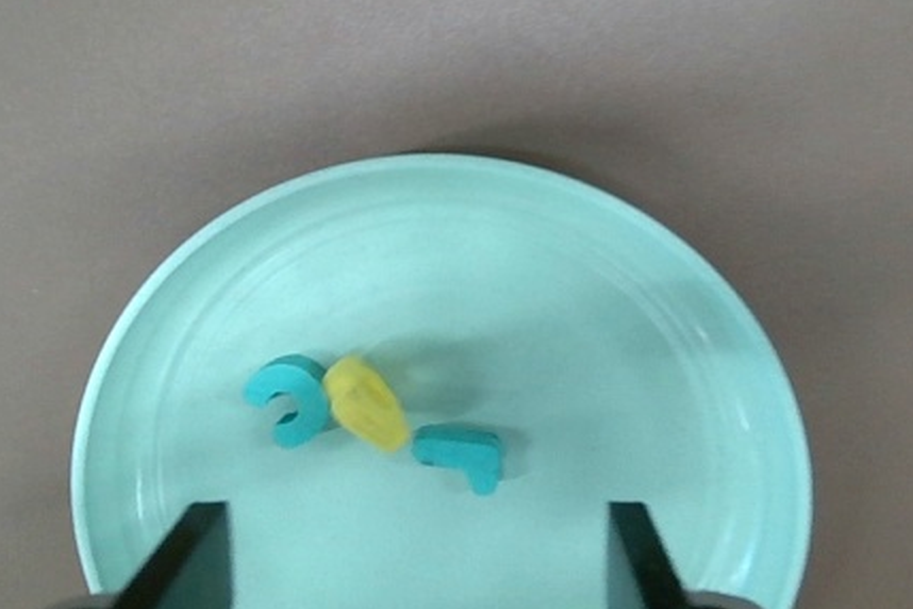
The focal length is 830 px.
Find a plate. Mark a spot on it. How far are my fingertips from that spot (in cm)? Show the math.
Where the fingertips would meet: pixel (418, 534), depth ≈ 16.4 cm
Plate: pixel (522, 307), depth ≈ 22.7 cm
Forward = object depth - fingertip depth = 22.7 - 16.4 = 6.3 cm
Right of the fingertips ≈ 2.5 cm
Down from the fingertips ≈ -3.9 cm
Distance = √(forward² + right² + down²) = √(6.3² + 2.5² + (-3.9)²) = 7.8 cm
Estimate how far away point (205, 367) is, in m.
0.230
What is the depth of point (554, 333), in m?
0.229
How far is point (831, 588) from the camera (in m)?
0.248
